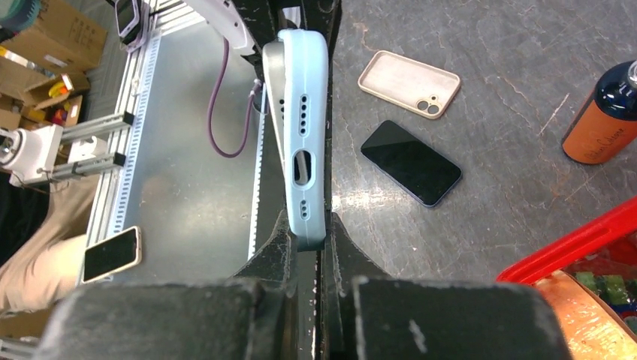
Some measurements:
(1) i need the depth for point (238, 247)
a) 820 millimeters b) 562 millimeters c) 385 millimeters
Solution: b) 562 millimeters
(2) Tell me how far into the scene point (242, 75) sits, measured from the camera.
a) 1214 millimeters b) 213 millimeters c) 381 millimeters d) 680 millimeters
Solution: d) 680 millimeters
(3) Check whether the distance from the camera to point (366, 88) exceeds 380 millimeters.
a) Yes b) No
Solution: a) Yes
(4) Depth check: is point (497, 157) in front of point (45, 80) from the camera's point of view?
a) No b) Yes
Solution: b) Yes
